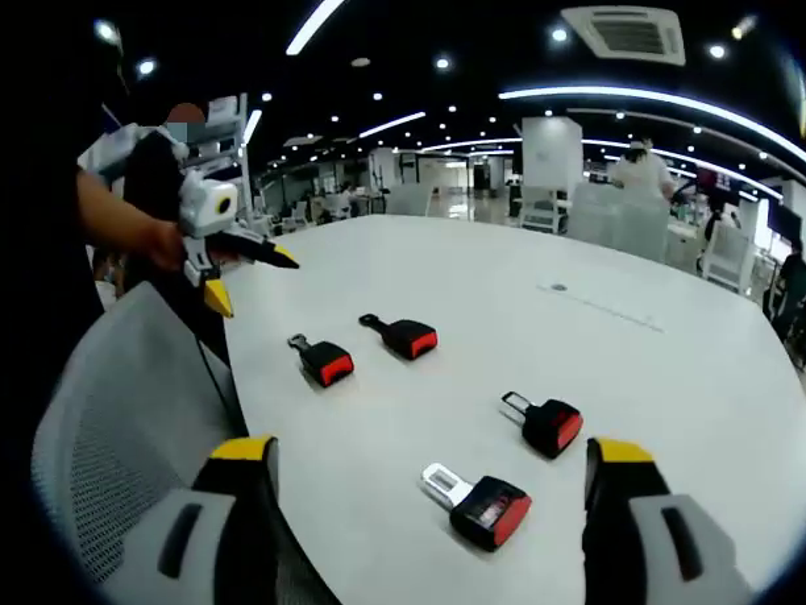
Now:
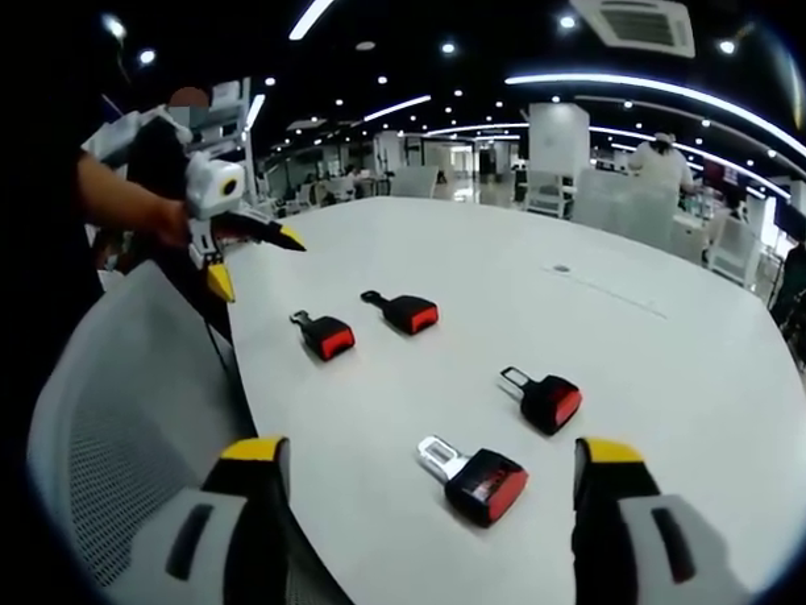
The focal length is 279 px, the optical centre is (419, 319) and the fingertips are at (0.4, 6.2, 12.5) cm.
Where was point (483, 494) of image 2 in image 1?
[488, 521]
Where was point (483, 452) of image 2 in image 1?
[487, 479]
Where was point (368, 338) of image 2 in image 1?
[367, 363]
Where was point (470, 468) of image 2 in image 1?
[474, 495]
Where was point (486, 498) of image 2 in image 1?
[491, 524]
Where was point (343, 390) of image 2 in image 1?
[343, 417]
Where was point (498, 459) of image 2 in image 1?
[501, 485]
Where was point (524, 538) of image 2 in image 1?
[529, 560]
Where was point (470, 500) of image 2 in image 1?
[475, 526]
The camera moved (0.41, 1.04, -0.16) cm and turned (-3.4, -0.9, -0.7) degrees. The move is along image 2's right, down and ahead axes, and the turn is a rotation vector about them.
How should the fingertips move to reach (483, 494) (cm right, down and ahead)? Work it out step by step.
Match in image 1: (488, 521)
Lens distortion: too large to triangulate
Estimated depth: about 15.4 cm
Right of the camera: about 4.3 cm
Down from the camera: about 11.5 cm
From the fingertips = (right, down, depth) - fingertips = (4.3, 11.5, 15.4) - (0.4, 6.2, 12.5) = (3.9, 5.3, 2.9) cm
Between the fingers? no
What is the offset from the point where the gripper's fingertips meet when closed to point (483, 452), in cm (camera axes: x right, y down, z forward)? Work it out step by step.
Match in image 1: (487, 479)
Lens distortion: too large to triangulate
Estimated depth: about 18.5 cm
Right of the camera: about 4.8 cm
Down from the camera: about 9.8 cm
From the fingertips = (right, down, depth) - fingertips = (4.8, 9.8, 18.5) - (0.4, 6.2, 12.5) = (4.4, 3.6, 6.0) cm
Between the fingers? no
